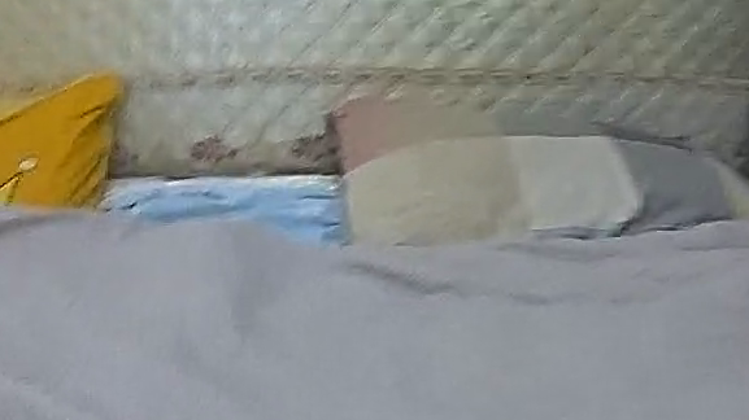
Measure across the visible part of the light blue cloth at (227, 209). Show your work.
Physical span ≈ 34.2 cm
Edge pixels: (103, 209), (343, 209)
Span in pixels = 343 - 103 = 240 px
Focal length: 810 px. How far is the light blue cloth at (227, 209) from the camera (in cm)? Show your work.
Distance from the camera = focal length · physical span / span in pixels = 810 · 34.2 / 240 = 115.4 cm
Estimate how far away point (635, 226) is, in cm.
103.6
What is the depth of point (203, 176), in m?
1.272
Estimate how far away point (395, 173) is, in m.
1.091
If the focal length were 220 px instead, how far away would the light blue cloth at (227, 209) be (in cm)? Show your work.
Distance from the camera = focal length · physical span / span in pixels = 220 · 34.2 / 240 = 31.4 cm
